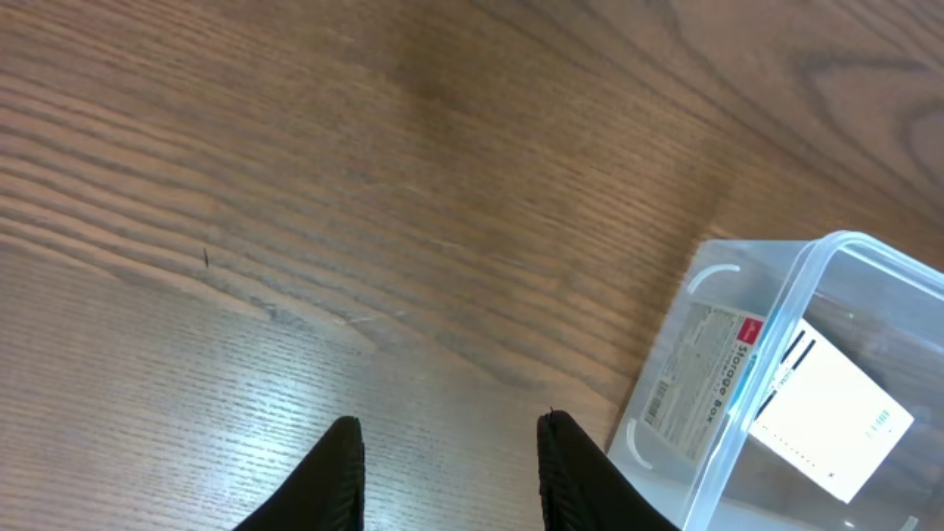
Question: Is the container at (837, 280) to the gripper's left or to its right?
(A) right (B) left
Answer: A

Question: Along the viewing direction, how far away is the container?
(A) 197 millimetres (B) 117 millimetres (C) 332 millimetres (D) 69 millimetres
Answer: C

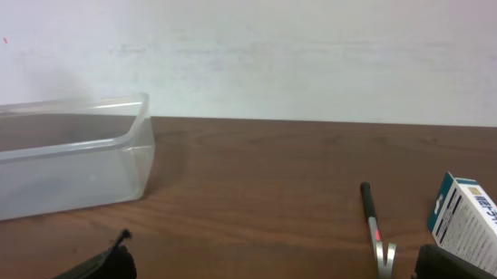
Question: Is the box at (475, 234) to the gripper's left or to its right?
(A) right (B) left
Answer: A

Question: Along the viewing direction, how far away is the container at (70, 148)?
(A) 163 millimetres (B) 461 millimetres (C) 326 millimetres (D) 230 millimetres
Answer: C

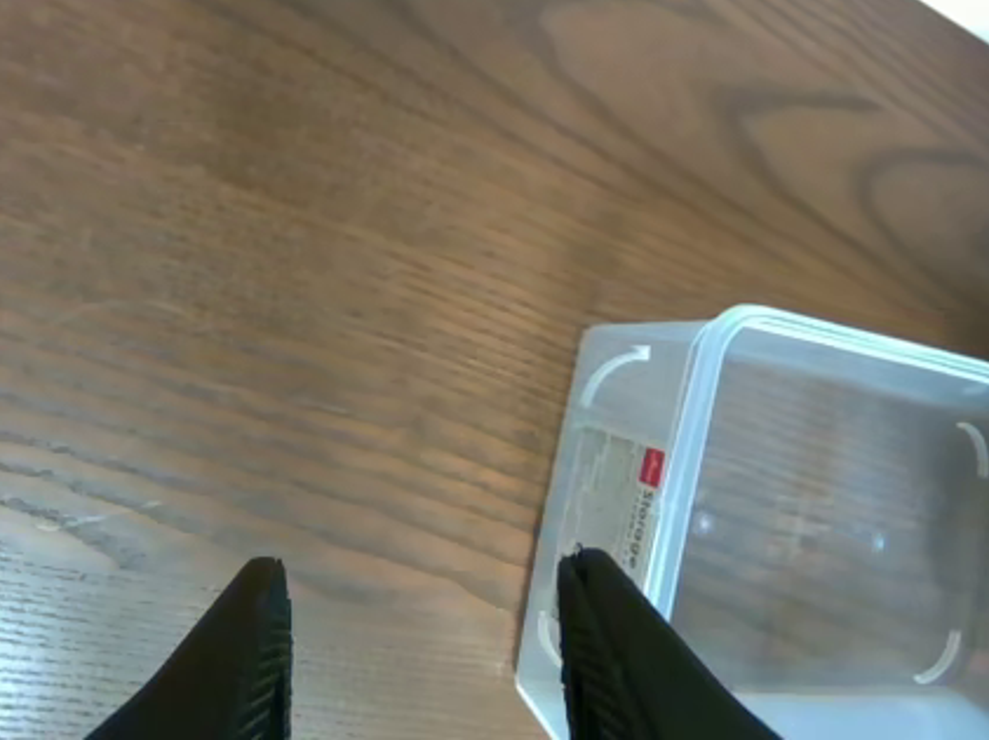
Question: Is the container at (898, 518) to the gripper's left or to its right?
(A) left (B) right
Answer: B

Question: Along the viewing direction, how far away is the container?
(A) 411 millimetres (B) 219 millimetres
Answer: A

